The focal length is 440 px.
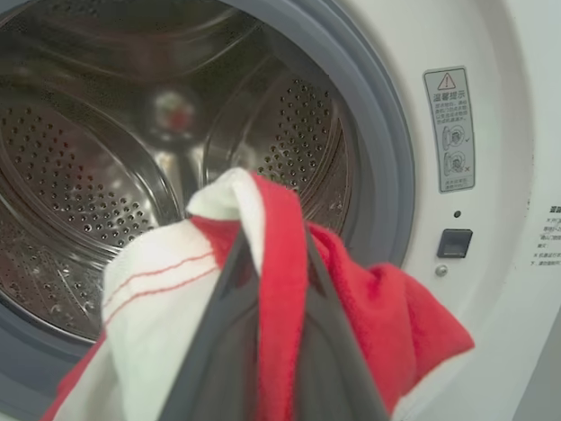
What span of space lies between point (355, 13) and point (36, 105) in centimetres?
42.0

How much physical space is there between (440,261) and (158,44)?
0.376m

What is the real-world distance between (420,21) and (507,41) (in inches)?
1.99

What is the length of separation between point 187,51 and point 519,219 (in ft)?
1.254

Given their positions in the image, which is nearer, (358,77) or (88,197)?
(358,77)

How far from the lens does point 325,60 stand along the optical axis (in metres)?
0.232

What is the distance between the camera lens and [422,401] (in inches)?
13.71

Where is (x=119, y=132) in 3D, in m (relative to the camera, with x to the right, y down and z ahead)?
(-0.207, -0.100, 0.553)

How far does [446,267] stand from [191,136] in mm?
372

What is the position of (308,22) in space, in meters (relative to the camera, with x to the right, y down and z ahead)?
(0.015, -0.097, 0.218)

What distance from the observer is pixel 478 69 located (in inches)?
9.87

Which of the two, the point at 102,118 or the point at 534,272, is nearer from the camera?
the point at 534,272

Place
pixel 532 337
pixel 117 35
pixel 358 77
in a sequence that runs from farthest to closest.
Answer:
pixel 117 35
pixel 532 337
pixel 358 77

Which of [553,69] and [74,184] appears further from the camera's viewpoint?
[74,184]

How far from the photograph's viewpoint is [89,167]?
1.799 feet

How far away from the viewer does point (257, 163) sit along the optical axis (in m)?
0.576

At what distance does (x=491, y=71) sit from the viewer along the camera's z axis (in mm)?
251

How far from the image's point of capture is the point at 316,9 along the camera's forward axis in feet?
0.709

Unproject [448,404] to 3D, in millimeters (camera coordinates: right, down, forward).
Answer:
(129, 148, 355)

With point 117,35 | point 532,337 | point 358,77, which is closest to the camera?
point 358,77

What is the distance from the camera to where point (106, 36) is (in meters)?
0.470

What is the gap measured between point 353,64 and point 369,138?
0.152 ft

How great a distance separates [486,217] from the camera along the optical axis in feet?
0.995
